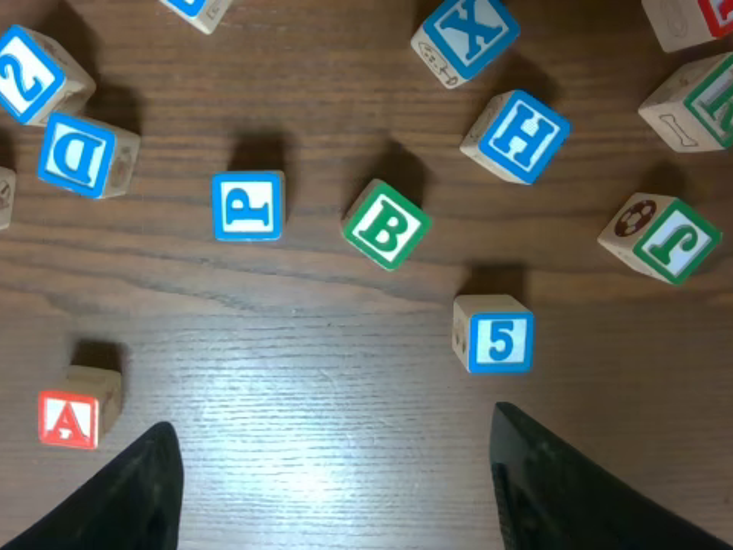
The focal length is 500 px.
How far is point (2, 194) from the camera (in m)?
0.239
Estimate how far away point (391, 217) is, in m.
0.220
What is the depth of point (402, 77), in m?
0.234
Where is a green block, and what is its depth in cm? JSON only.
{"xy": [388, 223], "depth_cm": 22.0}
